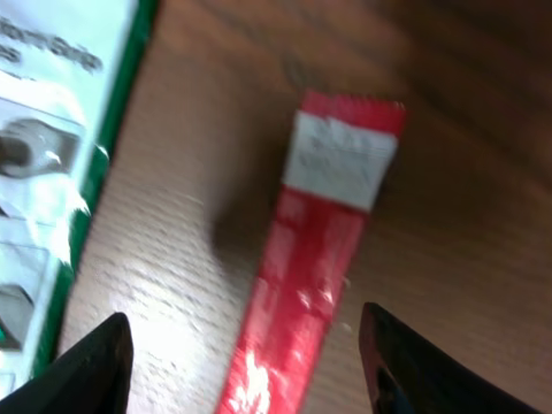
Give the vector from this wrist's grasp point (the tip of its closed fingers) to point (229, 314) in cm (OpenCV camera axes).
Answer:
(-0.7, 0.6, 4.4)

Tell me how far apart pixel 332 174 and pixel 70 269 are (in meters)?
0.101

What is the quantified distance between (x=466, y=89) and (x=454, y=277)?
65mm

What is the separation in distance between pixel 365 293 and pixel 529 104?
0.277ft

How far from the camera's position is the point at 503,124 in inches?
5.27

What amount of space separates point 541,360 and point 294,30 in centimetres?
14.6

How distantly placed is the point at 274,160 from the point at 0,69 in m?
0.096

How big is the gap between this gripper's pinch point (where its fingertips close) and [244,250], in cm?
4.6

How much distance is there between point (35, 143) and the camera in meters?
0.118

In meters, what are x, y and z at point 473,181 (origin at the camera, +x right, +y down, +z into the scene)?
(0.067, -0.009, 0.136)

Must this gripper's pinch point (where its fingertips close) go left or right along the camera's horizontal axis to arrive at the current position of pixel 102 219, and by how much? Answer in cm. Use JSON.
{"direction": "left", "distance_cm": 5.5}

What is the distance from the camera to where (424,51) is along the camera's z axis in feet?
0.428

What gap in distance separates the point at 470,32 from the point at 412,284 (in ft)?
0.288

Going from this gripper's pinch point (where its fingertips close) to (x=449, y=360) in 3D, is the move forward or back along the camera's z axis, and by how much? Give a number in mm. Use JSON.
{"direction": "back", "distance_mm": 25}

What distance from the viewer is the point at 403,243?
0.137m

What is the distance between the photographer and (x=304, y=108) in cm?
12.9

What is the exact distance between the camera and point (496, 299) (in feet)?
0.460

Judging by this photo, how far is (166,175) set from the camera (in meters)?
0.133

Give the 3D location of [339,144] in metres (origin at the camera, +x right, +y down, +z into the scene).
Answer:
(0.020, -0.020, 0.124)

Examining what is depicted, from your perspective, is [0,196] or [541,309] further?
[541,309]

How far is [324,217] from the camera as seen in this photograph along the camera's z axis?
0.412ft

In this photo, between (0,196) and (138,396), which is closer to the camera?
(0,196)

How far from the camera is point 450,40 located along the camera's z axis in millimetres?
130

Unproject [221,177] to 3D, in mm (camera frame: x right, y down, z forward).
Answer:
(-20, -11, 133)

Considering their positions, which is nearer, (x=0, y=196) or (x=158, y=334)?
(x=0, y=196)
